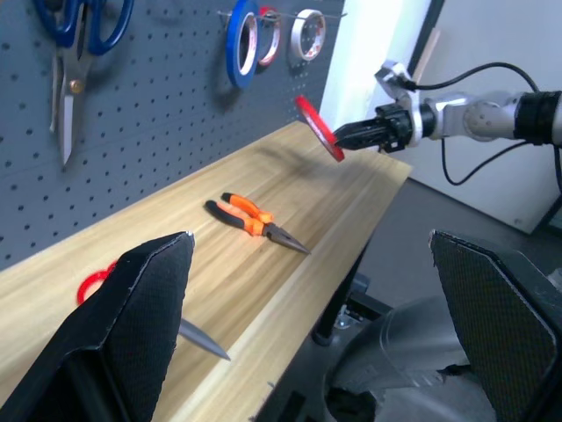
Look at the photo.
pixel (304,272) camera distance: 0.42 meters.
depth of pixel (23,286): 0.34 meters.
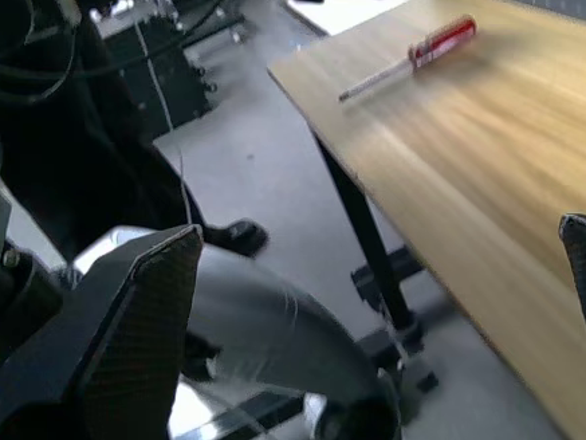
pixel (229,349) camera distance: 0.46 meters.
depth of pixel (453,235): 0.36 meters.
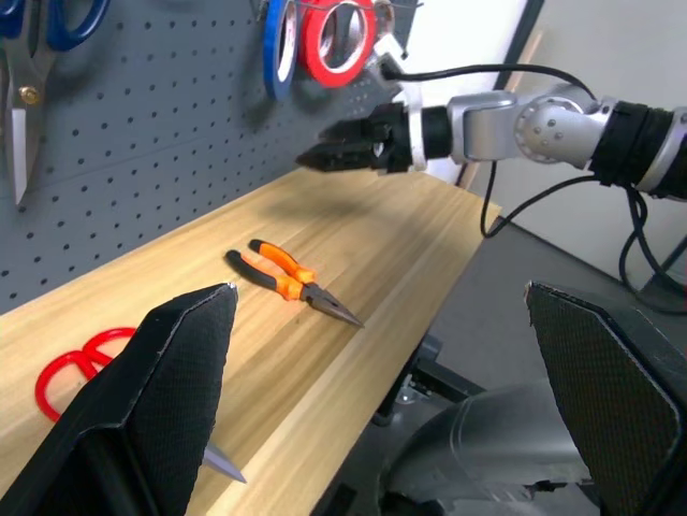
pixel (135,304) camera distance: 0.37 meters.
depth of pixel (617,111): 0.32 meters.
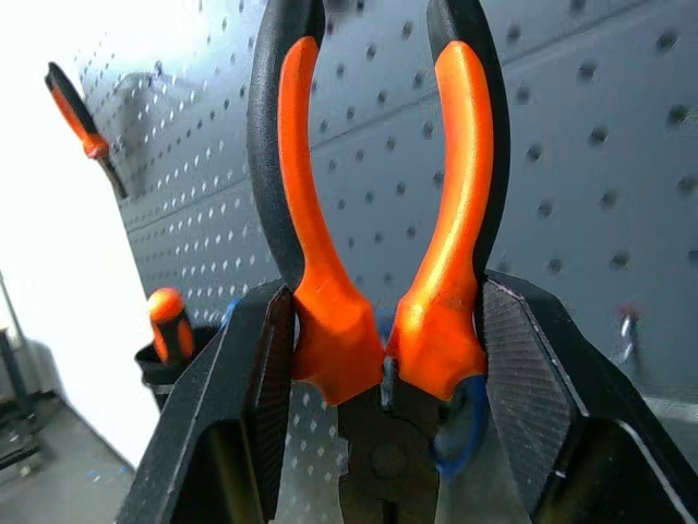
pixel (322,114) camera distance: 0.30 meters.
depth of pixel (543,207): 0.21 meters.
